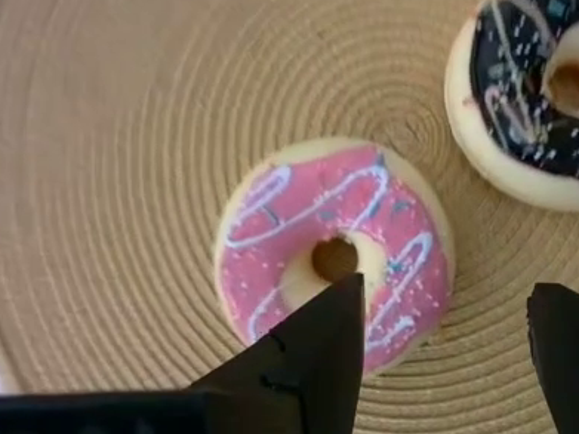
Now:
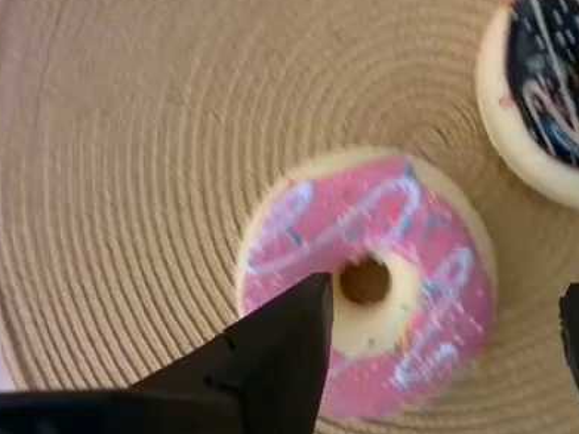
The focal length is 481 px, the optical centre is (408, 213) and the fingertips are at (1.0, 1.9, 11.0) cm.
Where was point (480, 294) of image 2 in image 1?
[437, 273]
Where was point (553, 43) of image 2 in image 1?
[512, 54]
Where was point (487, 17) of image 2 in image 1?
[458, 26]
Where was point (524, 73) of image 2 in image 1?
[486, 78]
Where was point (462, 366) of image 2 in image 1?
[418, 337]
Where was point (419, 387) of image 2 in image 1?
[378, 354]
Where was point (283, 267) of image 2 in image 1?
[260, 242]
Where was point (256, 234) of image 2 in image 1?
[237, 212]
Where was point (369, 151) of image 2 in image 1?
[344, 141]
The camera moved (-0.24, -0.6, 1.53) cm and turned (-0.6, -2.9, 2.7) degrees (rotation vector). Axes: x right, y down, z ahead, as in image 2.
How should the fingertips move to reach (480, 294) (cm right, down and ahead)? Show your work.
Same point in image 1: (437, 273)
Lens distortion: small
With the camera's turn undone = (437, 273) rotated by (0.6, 2.9, -2.7) degrees = (464, 266)
Shift in y = 266 - 294 = -28 px
Pixels from centre = 266 - 213 = 53 px
Depth = (focal length * move down - pixels from centre * move ahead) / shift = (481 * (-0.6) - 53 * 1.53) / (-28) = (-288.6 - 81.09) / (-28) = -369.69 / (-28) = 13.2 cm
Right of the camera = (x - centre x) * depth / focal length = (480 - 408) * 13.2 / 481 = 2.0 cm
Down from the camera = (y - centre y) * depth / focal length = (294 - 213) * 13.2 / 481 = 2.2 cm
Offset = (right, down, depth) - fingertips = (2.0, 2.2, 13.2) - (1.0, 1.9, 11.0) = (1.0, 0.3, 2.2) cm
Would closing now pinch that exact spot? no
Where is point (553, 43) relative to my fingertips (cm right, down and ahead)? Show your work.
Same point in image 1: (512, 54)
Lens distortion: small
With the camera's turn undone = (512, 54) rotated by (0.6, 2.9, -2.7) degrees = (530, 41)
Shift in x = 530 - 553 = -23 px
Pixels from centre = 530 - 408 = 122 px
Depth = (focal length * move right - pixels from centre * move ahead) / shift = (481 * (-0.24) - 122 * 1.53) / (-23) = (-115.44 - 186.66) / (-23) = -302.1 / (-23) = 13.1 cm
Right of the camera = (x - centre x) * depth / focal length = (553 - 408) * 13.1 / 481 = 3.9 cm
Down from the camera = (y - centre y) * depth / focal length = (43 - 213) * 13.1 / 481 = -4.6 cm
Offset = (right, down, depth) - fingertips = (3.9, -4.6, 13.1) - (1.0, 1.9, 11.0) = (2.9, -6.5, 2.1) cm
Would closing now pinch that exact spot? no
